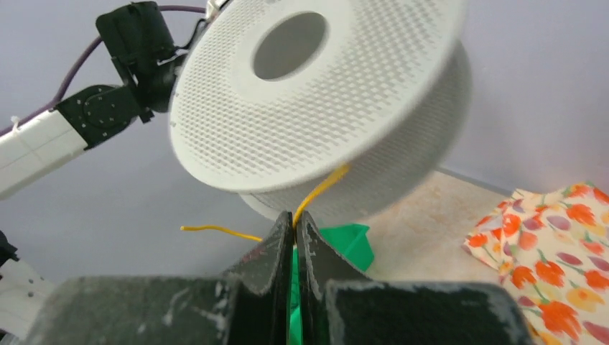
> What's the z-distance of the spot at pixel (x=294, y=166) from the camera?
147 mm
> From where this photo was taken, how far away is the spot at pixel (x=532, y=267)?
402 mm
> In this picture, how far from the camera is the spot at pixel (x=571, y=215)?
424 mm
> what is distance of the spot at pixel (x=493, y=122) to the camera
626 mm
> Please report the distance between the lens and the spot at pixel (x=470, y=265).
526 mm
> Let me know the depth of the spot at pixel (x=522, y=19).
484 mm
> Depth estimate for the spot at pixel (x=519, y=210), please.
534 mm
